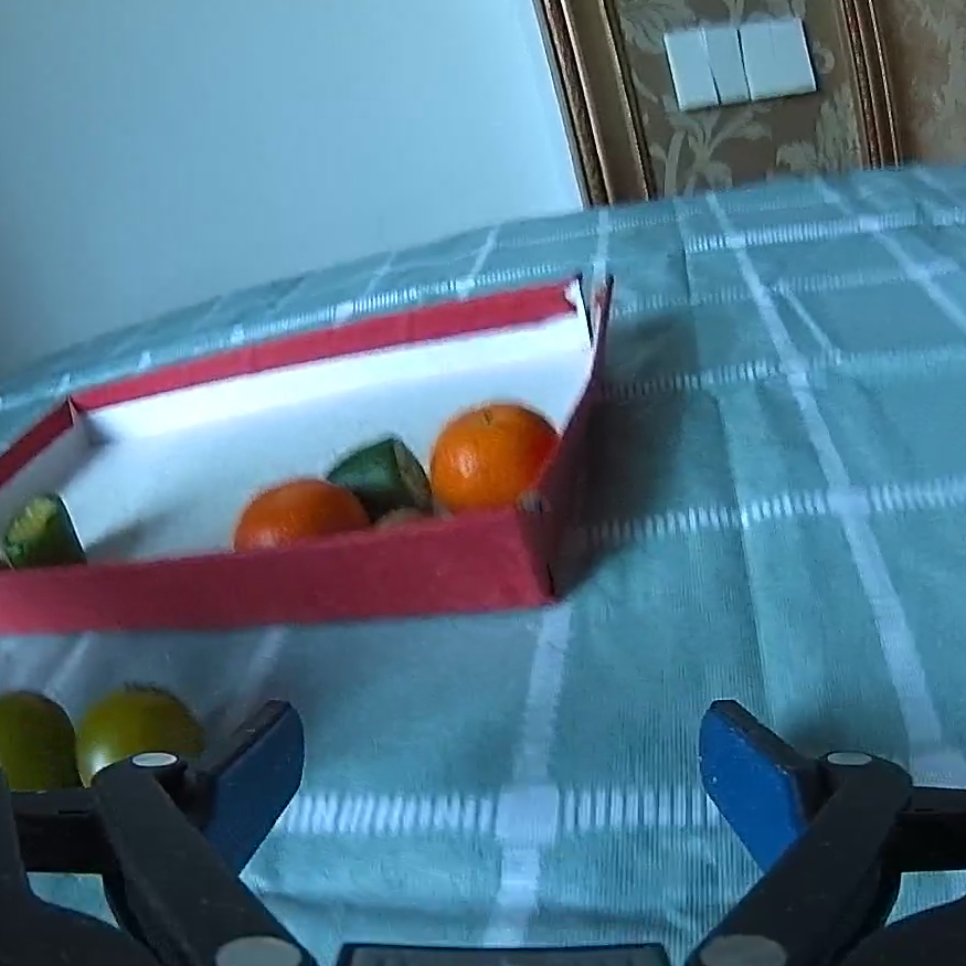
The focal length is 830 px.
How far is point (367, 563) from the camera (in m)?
0.23
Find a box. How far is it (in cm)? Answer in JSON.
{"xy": [247, 595], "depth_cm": 24.3}
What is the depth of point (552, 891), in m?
0.15
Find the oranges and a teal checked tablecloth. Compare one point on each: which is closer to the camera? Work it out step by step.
Oranges: pixel (492, 457), depth ≈ 25.2 cm
Teal checked tablecloth: pixel (899, 501), depth ≈ 22.8 cm
Comparison: 22.8 < 25.2
Closer to the camera: teal checked tablecloth
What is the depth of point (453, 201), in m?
0.90
